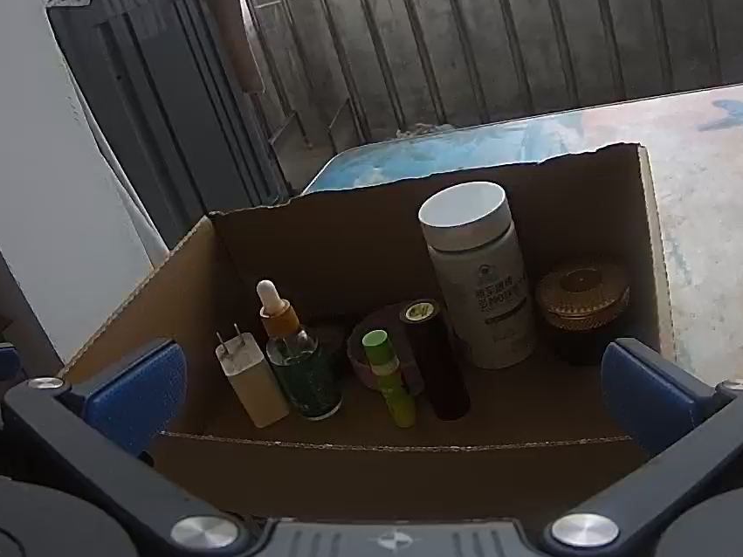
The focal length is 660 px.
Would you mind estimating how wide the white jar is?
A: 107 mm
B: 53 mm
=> B
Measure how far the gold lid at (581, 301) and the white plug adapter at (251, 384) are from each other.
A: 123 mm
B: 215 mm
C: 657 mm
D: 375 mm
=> B
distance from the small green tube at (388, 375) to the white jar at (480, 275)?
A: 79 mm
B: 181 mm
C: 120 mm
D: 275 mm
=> A
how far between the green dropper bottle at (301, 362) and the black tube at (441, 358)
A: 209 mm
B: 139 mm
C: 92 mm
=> C
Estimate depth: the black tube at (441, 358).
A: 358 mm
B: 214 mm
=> A
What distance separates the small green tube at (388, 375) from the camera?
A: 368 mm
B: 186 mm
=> A
